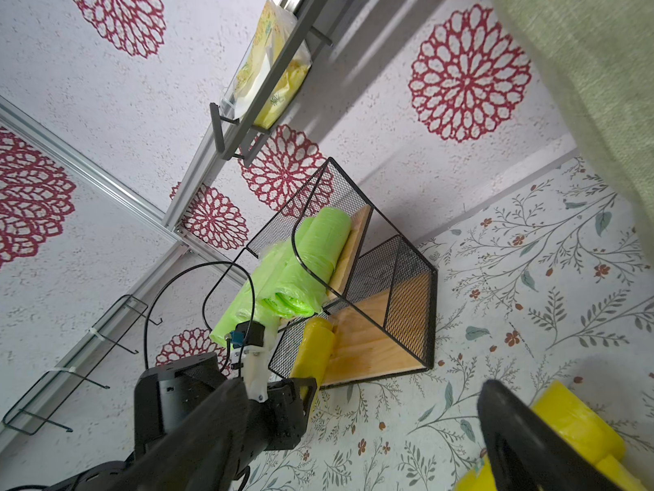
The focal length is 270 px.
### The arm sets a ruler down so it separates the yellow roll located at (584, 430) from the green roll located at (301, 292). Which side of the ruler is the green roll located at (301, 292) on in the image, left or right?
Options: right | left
left

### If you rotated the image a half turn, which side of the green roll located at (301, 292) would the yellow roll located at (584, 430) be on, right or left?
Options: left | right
left

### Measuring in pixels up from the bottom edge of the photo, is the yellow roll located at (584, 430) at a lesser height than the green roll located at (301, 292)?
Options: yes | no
yes

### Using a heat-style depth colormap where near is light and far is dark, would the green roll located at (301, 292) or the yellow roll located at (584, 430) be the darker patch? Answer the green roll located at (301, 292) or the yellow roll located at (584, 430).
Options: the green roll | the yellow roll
the green roll

